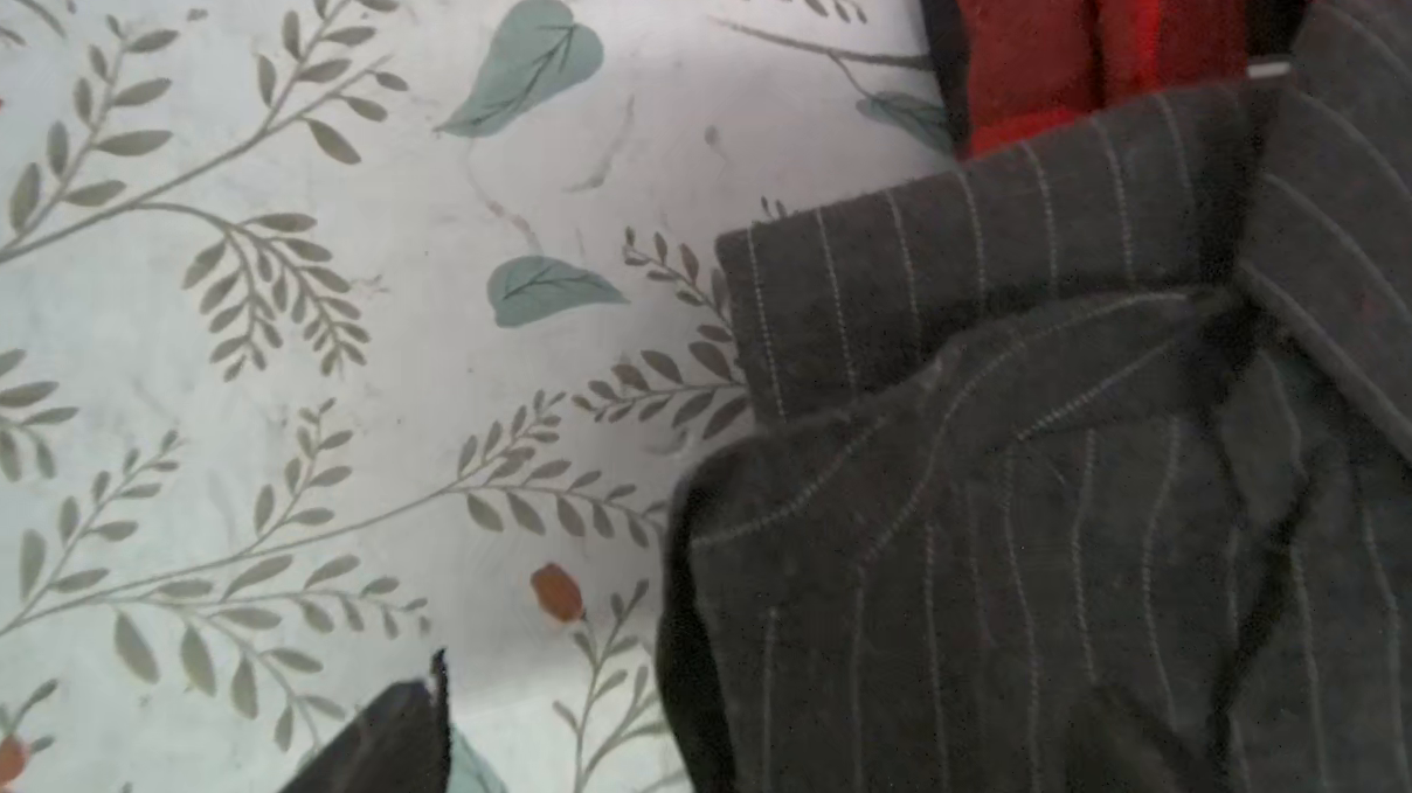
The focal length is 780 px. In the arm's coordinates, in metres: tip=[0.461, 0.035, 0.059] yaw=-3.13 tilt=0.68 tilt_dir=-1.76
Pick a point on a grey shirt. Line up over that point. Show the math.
Grey shirt: at (1268, 368)
Where the gripper would land: (760, 735)
Gap right in the picture ≈ 0.076 m
Gap up in the picture ≈ 0.044 m
Picture right, in the arm's axes = (cos(yaw), sin(yaw)) = (cos(-3.13), sin(-3.13)) = (-1.000, -0.012)
Picture up, in the arm's axes = (-sin(yaw), cos(yaw)) = (0.012, -1.000)
Move = gap right · picture right + gap up · picture up = 0.076 · (-1.000, -0.012) + 0.044 · (0.012, -1.000) = (-0.075, -0.045) m
New position = tip + move = (0.461, 0.035) + (-0.075, -0.045) = (0.386, -0.010) m
Distance to move = √((-0.075)² + (-0.045)²) = 0.087 m
Lined up before the move (within 0.02 m)? 0.087 ≥ 0.02, so no
